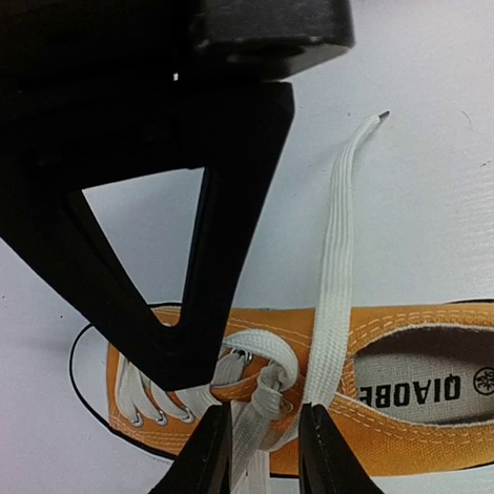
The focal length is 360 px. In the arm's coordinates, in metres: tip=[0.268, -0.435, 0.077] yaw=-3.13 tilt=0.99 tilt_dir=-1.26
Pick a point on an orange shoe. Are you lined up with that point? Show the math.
Orange shoe: at (447, 436)
Where the gripper would land, going straight down: (284, 415)
Gap right in the image: about 0.049 m
Gap up in the image: about -0.012 m
Image right, in the arm's axes = (cos(yaw), sin(yaw)) = (cos(-3.13), sin(-3.13)) = (-1.000, -0.012)
Image up, in the arm's axes = (-sin(yaw), cos(yaw)) = (0.012, -1.000)
Move = gap right * image right + gap up * image up = 0.049 * (-1.000, -0.012) + (-0.012) * (0.012, -1.000) = (-0.049, 0.011) m
New position = tip + move = (0.268, -0.435) + (-0.049, 0.011) = (0.219, -0.424) m
Length of the move = sqrt((-0.049)^2 + 0.011^2) = 0.050 m
Lined up (within 0.02 m)? 0.050 >= 0.02, so no
